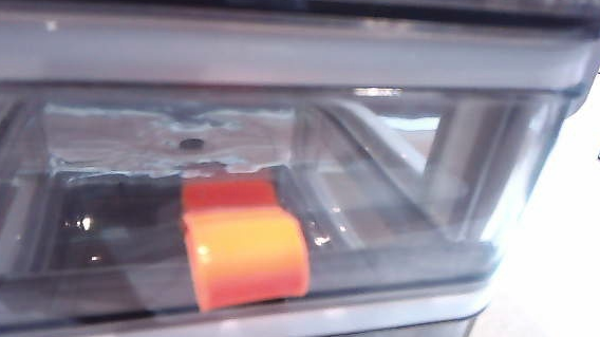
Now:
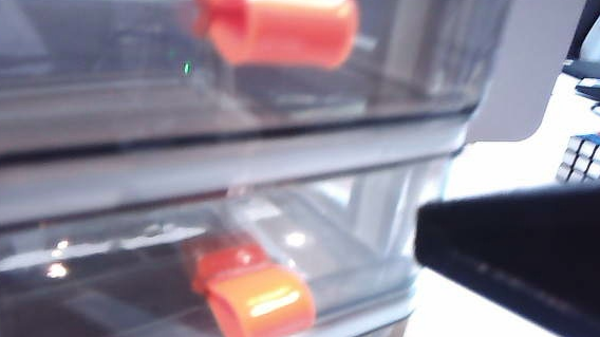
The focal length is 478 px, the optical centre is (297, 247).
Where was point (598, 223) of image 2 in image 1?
out of view
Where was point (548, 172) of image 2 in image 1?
[591, 156]
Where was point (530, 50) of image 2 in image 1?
hidden
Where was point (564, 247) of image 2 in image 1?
out of view
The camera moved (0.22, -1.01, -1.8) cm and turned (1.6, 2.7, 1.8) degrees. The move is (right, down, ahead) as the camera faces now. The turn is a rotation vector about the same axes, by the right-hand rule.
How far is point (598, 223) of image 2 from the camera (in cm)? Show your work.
In image 1: out of view, so can't triangulate
Depth by eye ≈ 7.1 cm
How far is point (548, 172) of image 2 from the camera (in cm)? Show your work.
In image 1: (591, 156)
Lens distortion: small
Without the rotation = (591, 156) rotated by (-1.6, -2.7, -1.8) degrees = (557, 163)
Parallax in x = 557 - 548 = 9 px, too small to triangulate
Depth by eye ≈ 68.0 cm
